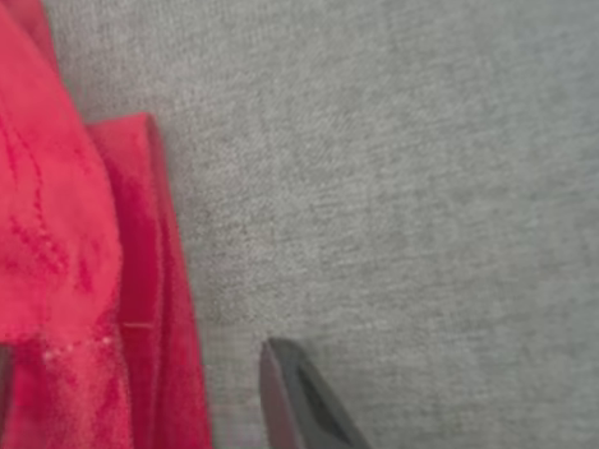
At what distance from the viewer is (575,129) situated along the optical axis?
110 millimetres

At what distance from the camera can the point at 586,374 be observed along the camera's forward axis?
10.3 centimetres

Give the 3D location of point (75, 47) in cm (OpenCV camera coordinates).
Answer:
(-4.7, -3.8, 13.1)

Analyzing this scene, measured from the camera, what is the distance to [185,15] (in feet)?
0.42

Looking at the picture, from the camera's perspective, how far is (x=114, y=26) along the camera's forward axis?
0.13 m

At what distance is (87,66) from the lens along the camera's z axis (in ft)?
0.43

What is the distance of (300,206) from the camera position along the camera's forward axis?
0.378 feet

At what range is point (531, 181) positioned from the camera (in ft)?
0.36

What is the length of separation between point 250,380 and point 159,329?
1.9 cm

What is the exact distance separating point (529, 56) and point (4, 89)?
9.0 centimetres

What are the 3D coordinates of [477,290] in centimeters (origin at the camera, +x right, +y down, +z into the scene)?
(2.7, 1.1, 10.8)

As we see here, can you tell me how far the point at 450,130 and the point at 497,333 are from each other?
33 mm

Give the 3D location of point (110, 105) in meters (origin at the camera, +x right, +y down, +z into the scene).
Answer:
(-0.038, -0.025, 0.127)

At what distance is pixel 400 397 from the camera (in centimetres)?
10.6

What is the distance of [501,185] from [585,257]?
0.02 metres

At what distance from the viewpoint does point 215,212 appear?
4.63 inches

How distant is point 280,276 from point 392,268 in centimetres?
1.8

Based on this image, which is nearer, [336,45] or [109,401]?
[109,401]

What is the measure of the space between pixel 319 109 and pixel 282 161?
0.01 meters
